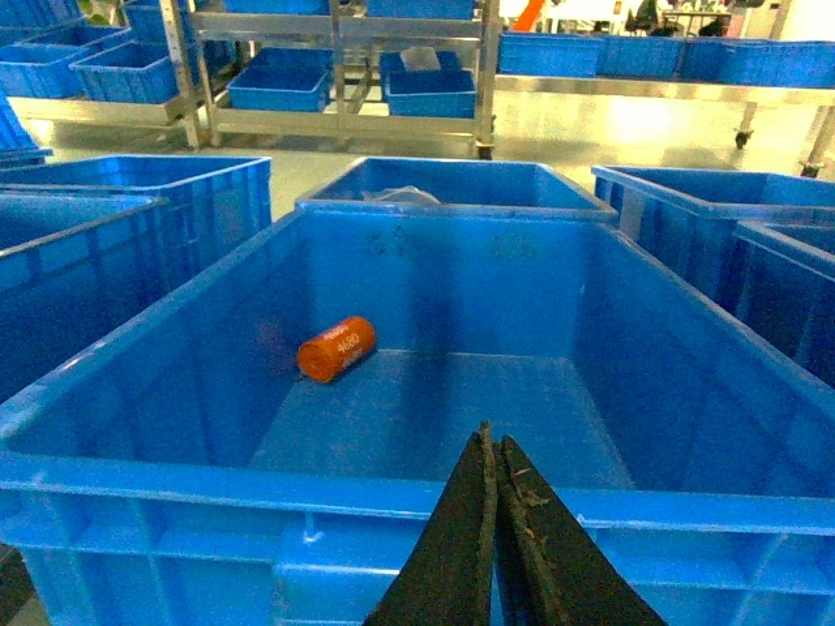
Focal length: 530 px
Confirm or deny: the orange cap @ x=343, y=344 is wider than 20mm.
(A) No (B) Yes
B
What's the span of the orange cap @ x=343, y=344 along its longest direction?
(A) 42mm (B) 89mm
B
